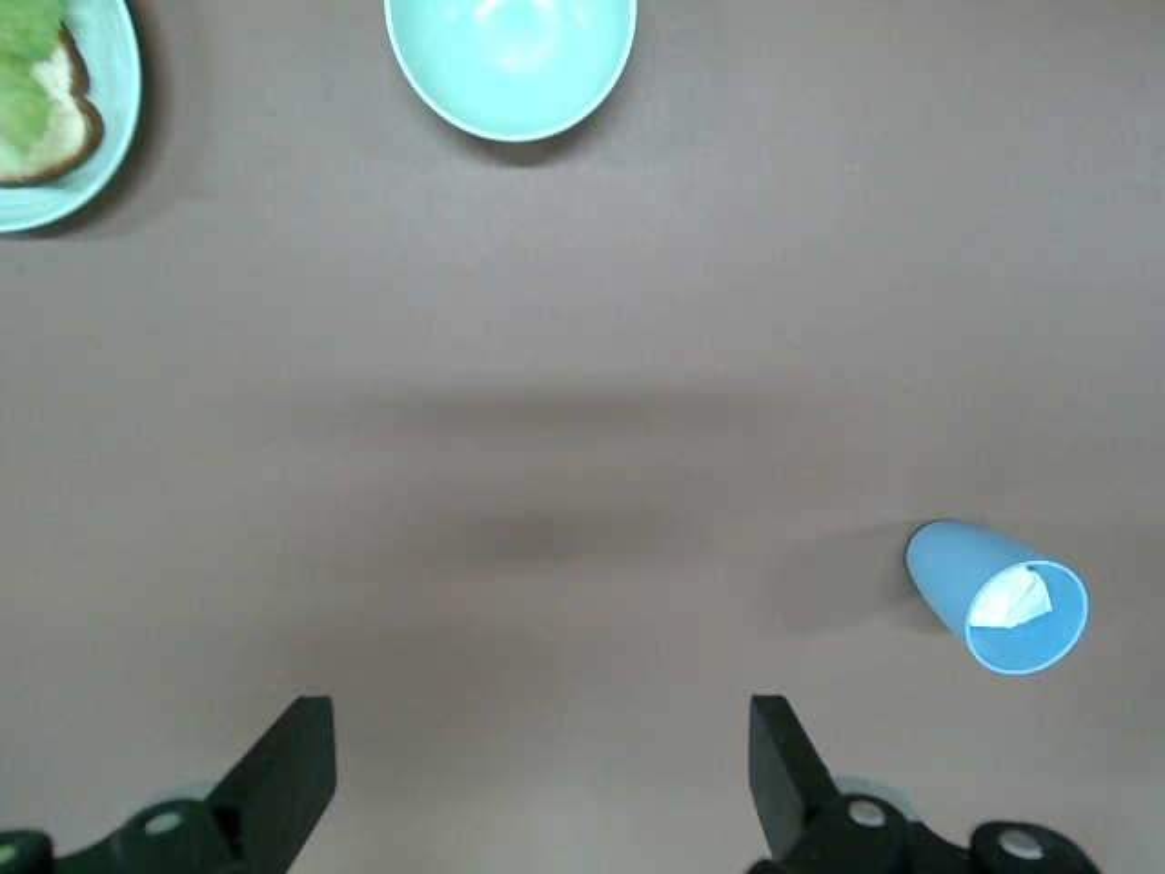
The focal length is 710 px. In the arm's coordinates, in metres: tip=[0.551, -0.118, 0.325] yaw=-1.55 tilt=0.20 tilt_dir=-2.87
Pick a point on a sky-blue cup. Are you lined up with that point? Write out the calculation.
Sky-blue cup: pixel (956, 559)
Where the gripper would land: (547, 397)
Offset right in the image ≈ 0.274 m
Offset up in the image ≈ -0.107 m
Image right, in the arm's axes = (cos(yaw), sin(yaw)) = (cos(-1.55), sin(-1.55)) = (0.021, -1.000)
Image up, in the arm's axes = (-sin(yaw), cos(yaw)) = (1.000, 0.021)
Move = offset right · image right + offset up · image up = 0.274 · (0.021, -1.000) + (-0.107) · (1.000, 0.021) = (-0.101, -0.276) m
Goal = tip + move = (0.551, -0.118) + (-0.101, -0.276) = (0.450, -0.394) m
Length of the move = √((-0.101)² + (-0.276)²) = 0.294 m
Lined up (within 0.02 m)? 0.294 ≥ 0.02, so no
